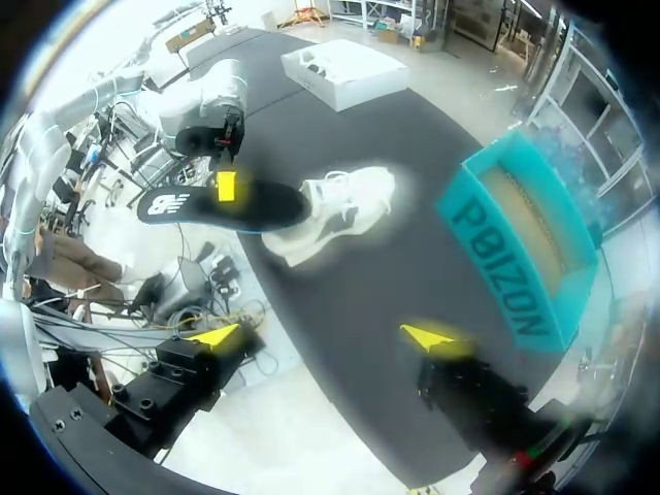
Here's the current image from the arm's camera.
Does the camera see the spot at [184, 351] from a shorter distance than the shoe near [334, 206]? Yes
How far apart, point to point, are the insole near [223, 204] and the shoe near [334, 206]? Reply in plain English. About 17.9 cm apart.
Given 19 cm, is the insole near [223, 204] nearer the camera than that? No
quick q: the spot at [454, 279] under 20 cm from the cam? No
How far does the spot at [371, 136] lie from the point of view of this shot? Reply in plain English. 50.7 cm from the camera.
